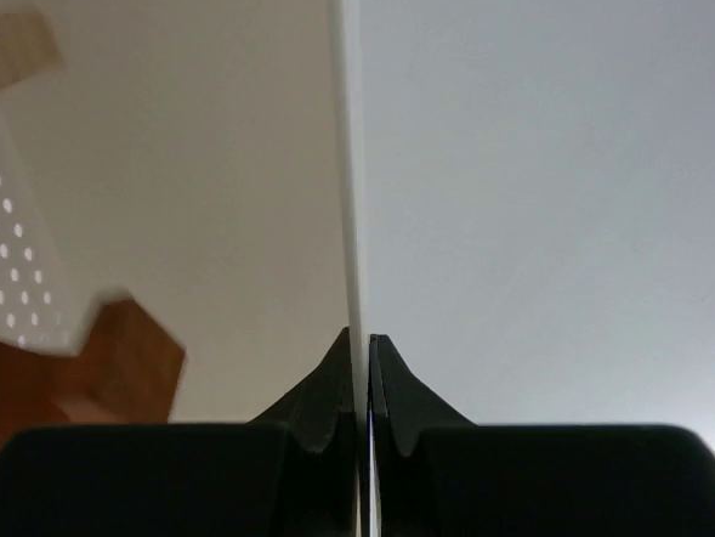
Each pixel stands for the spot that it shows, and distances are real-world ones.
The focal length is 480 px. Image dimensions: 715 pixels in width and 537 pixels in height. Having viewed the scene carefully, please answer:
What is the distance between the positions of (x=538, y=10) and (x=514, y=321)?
404 mm

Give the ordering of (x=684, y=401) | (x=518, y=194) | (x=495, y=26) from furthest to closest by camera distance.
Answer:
(x=684, y=401) → (x=518, y=194) → (x=495, y=26)

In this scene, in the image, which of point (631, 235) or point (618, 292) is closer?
point (631, 235)

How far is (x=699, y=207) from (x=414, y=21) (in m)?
0.428

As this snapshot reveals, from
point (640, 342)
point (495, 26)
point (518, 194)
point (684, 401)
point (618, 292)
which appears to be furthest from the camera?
point (684, 401)

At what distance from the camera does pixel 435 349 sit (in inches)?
28.63

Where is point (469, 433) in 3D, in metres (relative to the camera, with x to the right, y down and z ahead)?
(0.008, 0.011, 0.033)

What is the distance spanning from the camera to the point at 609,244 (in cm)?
62.3

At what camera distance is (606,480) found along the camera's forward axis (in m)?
0.031

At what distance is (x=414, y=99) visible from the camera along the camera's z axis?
1.762ft

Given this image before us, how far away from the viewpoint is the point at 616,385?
2.480ft

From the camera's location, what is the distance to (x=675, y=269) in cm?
63.9

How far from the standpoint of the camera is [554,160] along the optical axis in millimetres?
568

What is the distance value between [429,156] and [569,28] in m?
0.199

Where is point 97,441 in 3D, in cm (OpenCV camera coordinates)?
(-1.8, 1.2, 3.4)

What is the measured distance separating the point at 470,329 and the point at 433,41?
397 mm

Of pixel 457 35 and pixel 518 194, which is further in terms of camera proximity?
pixel 518 194

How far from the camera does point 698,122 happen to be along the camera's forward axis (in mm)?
534

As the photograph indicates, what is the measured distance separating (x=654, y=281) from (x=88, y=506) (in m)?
0.755

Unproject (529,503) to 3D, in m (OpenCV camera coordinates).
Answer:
(0.011, 0.015, 0.030)

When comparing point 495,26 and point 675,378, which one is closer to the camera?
point 495,26

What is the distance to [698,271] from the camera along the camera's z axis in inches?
25.20

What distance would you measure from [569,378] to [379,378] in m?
0.748
